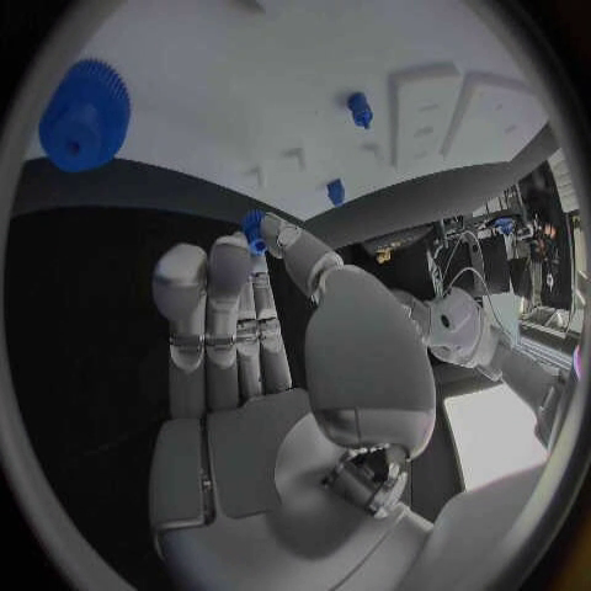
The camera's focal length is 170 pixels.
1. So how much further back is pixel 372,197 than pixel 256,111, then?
The range offset of pixel 372,197 beyond pixel 256,111 is 16.8 centimeters.
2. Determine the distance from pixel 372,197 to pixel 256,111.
Pixel 372,197 and pixel 256,111 sit about 23.8 centimeters from each other.
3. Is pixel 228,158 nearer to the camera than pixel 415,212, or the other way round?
Looking at pixel 415,212 and pixel 228,158, the camera sits closer to pixel 228,158.
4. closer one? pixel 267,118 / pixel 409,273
Out of pixel 267,118 and pixel 409,273, closest to the camera is pixel 267,118.
